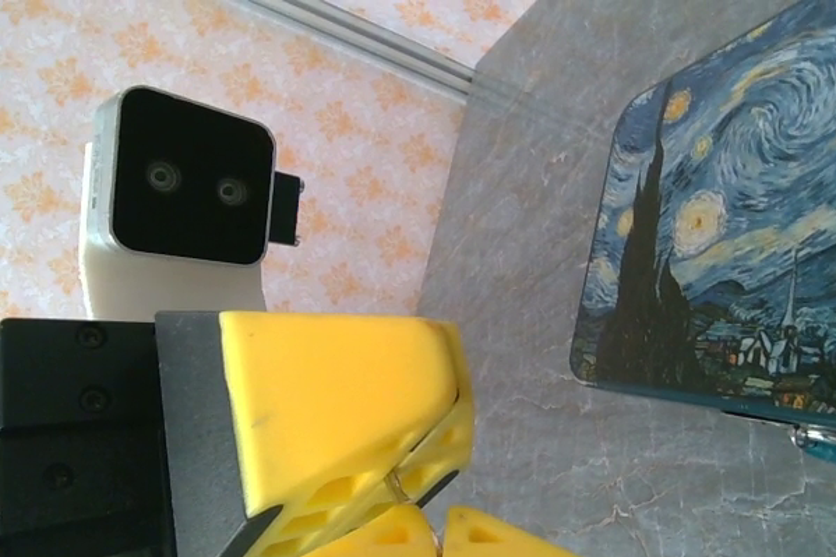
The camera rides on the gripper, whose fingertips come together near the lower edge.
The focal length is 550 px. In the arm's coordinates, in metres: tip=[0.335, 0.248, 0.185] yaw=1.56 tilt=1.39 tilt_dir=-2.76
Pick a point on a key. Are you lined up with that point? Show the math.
Key: at (401, 486)
Spot straight below the gripper: (446, 535)
Gap right in the image ≈ -0.005 m
Gap up in the image ≈ 0.010 m
Image right, in the arm's axes = (cos(yaw), sin(yaw)) = (cos(1.56), sin(1.56)) = (0.011, 1.000)
Image up, in the arm's axes = (-sin(yaw), cos(yaw)) = (-1.000, 0.011)
Move = gap right · image right + gap up · image up = -0.005 · (0.011, 1.000) + 0.010 · (-1.000, 0.011) = (-0.010, -0.005) m
Target = tip + move = (0.335, 0.248) + (-0.010, -0.005) = (0.325, 0.243) m
Length of the move = √((-0.010)² + (-0.005)²) = 0.011 m
Lined up (within 0.02 m)? 0.011 < 0.02, so yes
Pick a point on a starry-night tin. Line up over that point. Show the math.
Starry-night tin: at (744, 238)
Spot straight below the gripper: (446, 535)
Gap right in the image ≈ 0.023 m
Gap up in the image ≈ 0.095 m
Image right, in the arm's axes = (cos(yaw), sin(yaw)) = (cos(1.56), sin(1.56)) = (0.011, 1.000)
Image up, in the arm's axes = (-sin(yaw), cos(yaw)) = (-1.000, 0.011)
Move = gap right · image right + gap up · image up = 0.023 · (0.011, 1.000) + 0.095 · (-1.000, 0.011) = (-0.095, 0.024) m
Target = tip + move = (0.335, 0.248) + (-0.095, 0.024) = (0.240, 0.272) m
Length of the move = √((-0.095)² + 0.024²) = 0.098 m
Lined up before the move (within 0.02 m)? 0.098 ≥ 0.02, so no
